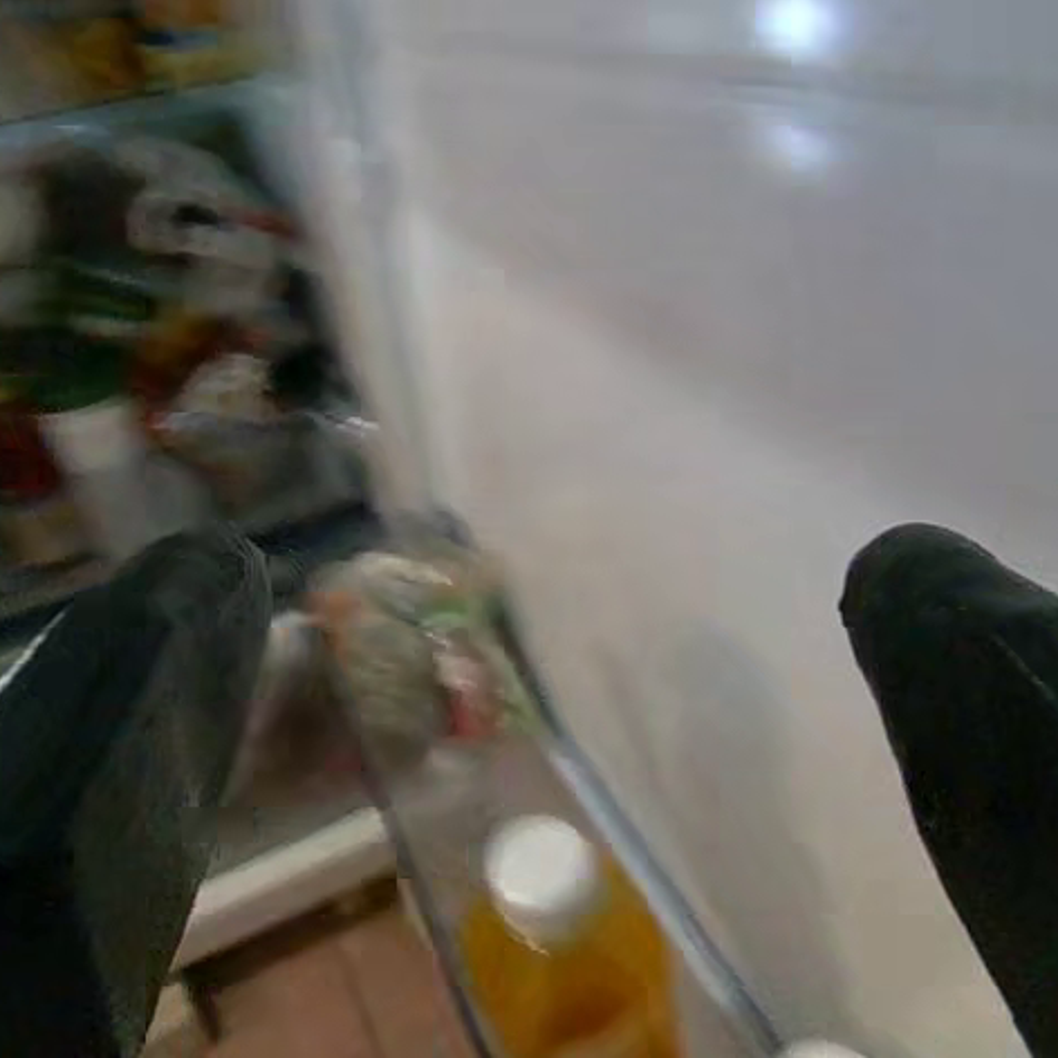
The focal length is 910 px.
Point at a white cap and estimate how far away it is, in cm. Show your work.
Position in the image: (541, 868)
Edge pixels: (495, 831), (584, 919)
Size in pixels = sqrt((584 - 495)**2 + (919 - 831)**2) = 125 px
Real size ~ 3.5 cm
Depth = focal length * real size / size in pixels = 910 * 3.5 / 125 = 25.5 cm
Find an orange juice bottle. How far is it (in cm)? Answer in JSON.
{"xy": [565, 958], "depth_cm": 26.7}
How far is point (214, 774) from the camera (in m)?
0.081
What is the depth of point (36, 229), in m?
0.830
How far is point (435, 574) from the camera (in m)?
0.578
